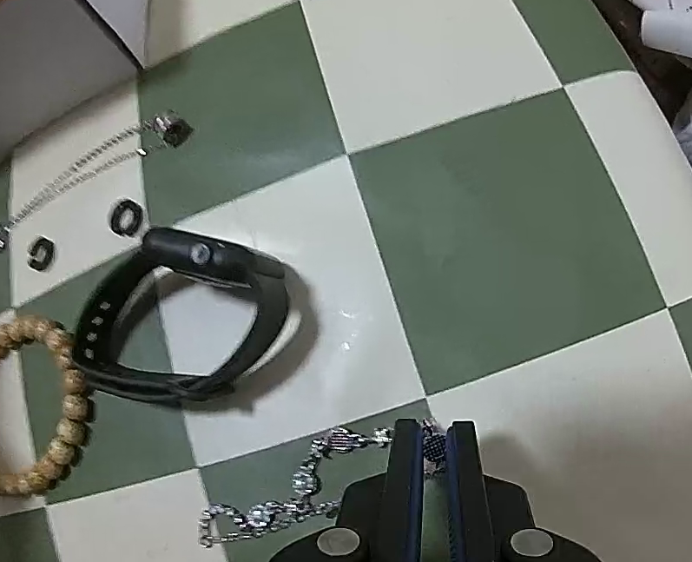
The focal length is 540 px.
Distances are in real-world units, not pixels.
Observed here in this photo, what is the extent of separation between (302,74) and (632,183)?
0.12 metres

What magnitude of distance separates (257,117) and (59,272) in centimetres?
9.6

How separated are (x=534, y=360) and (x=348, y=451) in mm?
58

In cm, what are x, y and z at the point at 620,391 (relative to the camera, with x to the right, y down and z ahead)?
(7.5, 3.0, 13.1)

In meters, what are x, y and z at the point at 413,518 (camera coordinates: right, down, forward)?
(0.010, 0.039, 0.082)

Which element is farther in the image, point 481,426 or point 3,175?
point 3,175

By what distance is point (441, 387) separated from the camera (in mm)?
144

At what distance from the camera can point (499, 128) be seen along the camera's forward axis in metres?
0.16

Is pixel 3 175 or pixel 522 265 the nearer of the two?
pixel 522 265

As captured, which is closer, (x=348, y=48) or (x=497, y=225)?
(x=497, y=225)

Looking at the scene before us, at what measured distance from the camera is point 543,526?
0.419 feet

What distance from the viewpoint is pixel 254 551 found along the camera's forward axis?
0.14 metres

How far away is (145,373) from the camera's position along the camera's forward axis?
161 millimetres

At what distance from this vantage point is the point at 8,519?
17.1cm

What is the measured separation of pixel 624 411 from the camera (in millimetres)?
130

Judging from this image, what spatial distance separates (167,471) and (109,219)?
3.63 inches

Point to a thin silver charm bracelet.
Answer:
[299,487]

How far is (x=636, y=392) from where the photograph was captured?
0.13 metres
